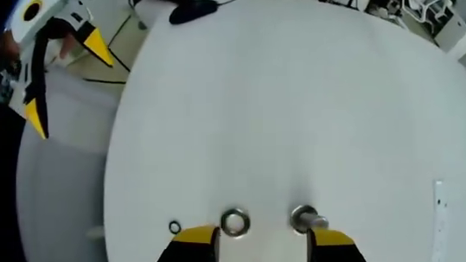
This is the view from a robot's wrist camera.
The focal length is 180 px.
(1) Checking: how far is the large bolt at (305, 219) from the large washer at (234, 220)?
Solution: Approx. 85 millimeters.
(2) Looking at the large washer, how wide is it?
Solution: Approx. 36 millimeters.
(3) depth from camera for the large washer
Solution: Approx. 208 millimeters.
